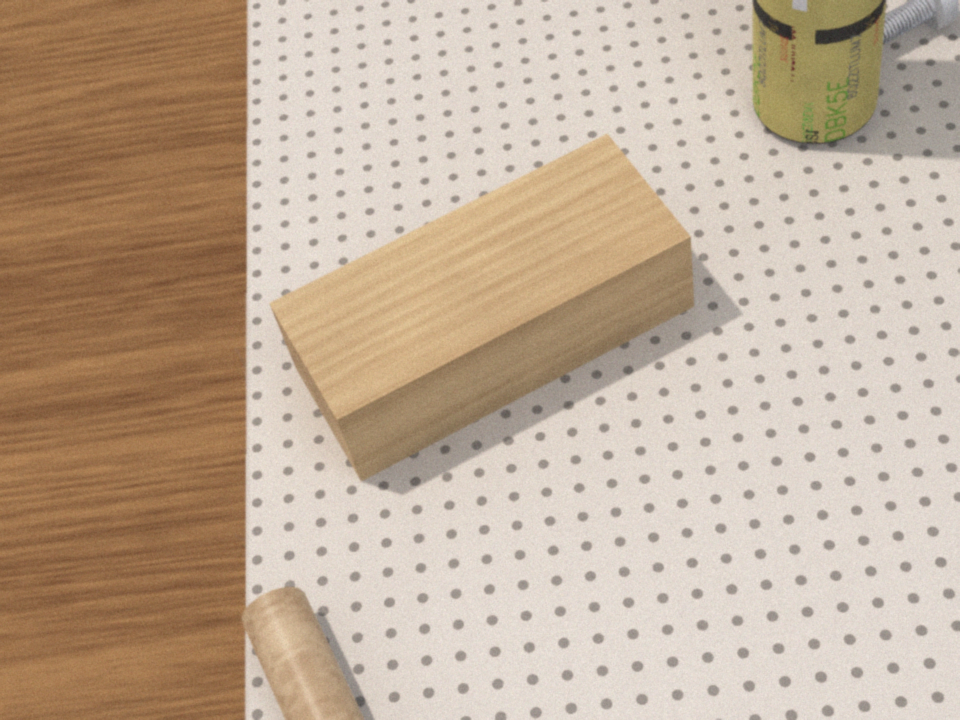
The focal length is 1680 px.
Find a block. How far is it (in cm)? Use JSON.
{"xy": [486, 304], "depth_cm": 63.5}
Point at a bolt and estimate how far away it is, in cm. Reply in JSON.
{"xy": [918, 16], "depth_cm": 72.9}
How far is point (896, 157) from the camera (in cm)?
70.6
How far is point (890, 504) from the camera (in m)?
0.62
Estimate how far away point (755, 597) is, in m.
0.60
